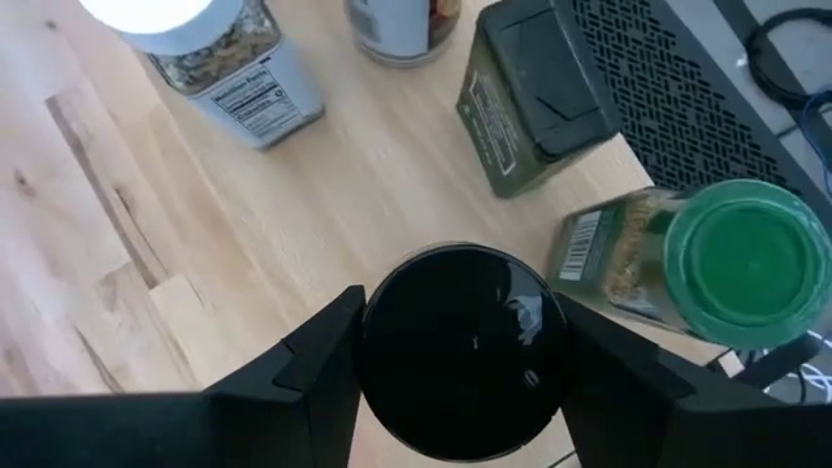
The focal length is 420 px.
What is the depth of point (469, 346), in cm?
8.8
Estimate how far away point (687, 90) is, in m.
0.554
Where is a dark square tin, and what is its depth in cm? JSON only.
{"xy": [527, 109], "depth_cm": 13.8}
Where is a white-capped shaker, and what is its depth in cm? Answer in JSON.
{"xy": [196, 40], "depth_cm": 12.0}
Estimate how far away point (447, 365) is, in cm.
8.8
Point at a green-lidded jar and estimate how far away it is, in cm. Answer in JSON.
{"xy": [741, 261], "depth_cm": 10.9}
